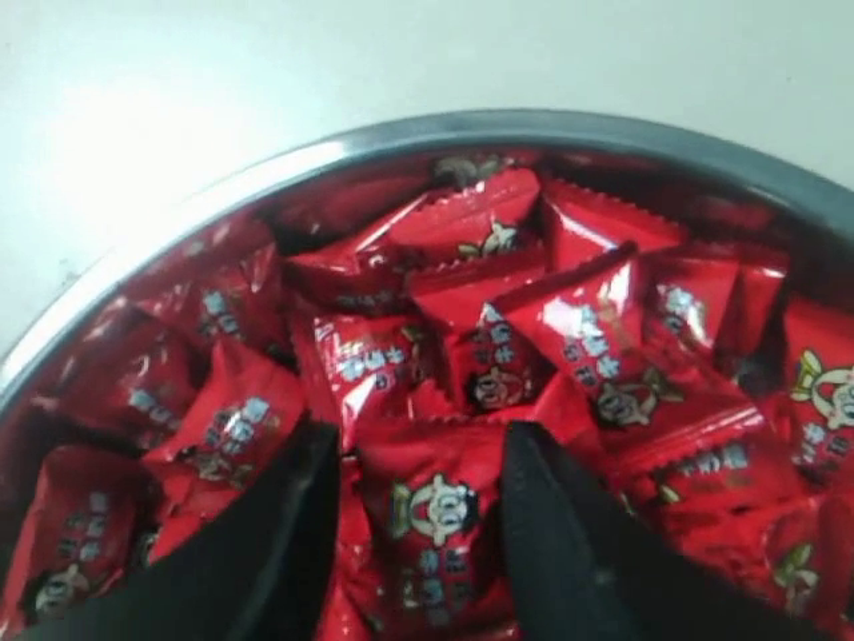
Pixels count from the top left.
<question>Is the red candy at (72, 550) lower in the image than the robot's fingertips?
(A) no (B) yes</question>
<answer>B</answer>
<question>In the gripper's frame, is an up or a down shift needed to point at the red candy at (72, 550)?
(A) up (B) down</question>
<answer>B</answer>
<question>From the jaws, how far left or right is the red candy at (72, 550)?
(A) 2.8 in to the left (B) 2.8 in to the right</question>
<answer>A</answer>
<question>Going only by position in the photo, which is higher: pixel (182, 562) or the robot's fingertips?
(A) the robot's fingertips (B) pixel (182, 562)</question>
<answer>A</answer>
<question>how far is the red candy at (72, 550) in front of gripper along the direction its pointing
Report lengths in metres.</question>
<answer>0.007 m.</answer>
